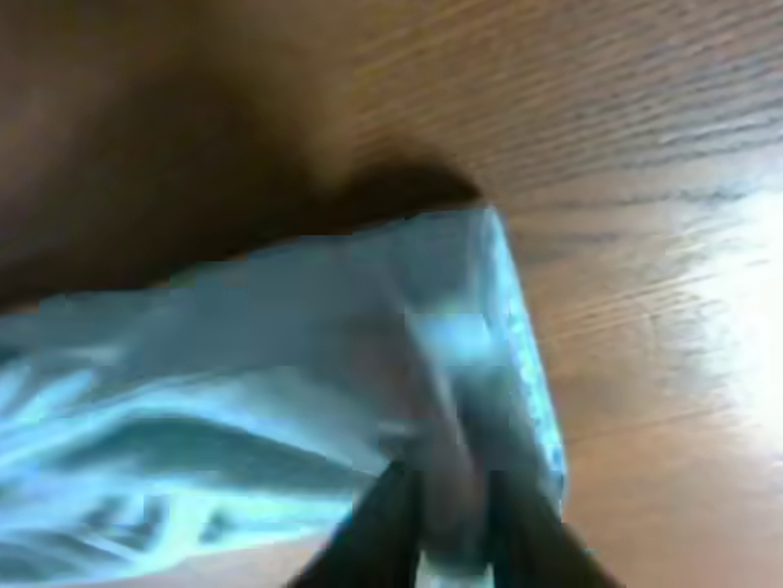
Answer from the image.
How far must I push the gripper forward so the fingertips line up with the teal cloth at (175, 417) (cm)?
7.4 cm.
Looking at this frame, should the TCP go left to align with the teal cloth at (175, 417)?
Yes.
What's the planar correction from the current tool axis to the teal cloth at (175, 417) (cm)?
Left: 9.5 cm, then down: 4.3 cm.
